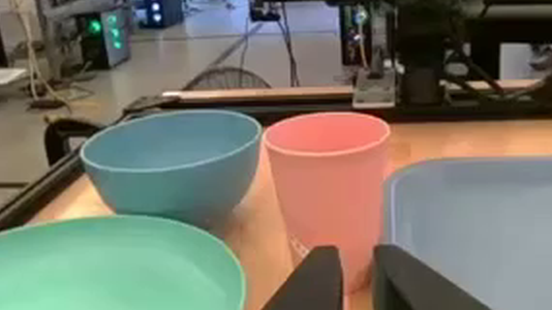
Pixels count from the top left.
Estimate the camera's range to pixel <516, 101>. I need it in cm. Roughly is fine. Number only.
72

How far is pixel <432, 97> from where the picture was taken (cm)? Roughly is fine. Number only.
74

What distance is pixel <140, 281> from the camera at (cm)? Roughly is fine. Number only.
46

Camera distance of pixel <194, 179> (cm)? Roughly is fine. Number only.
47

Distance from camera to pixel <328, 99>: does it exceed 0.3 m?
Yes.

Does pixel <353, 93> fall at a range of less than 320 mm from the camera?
No.

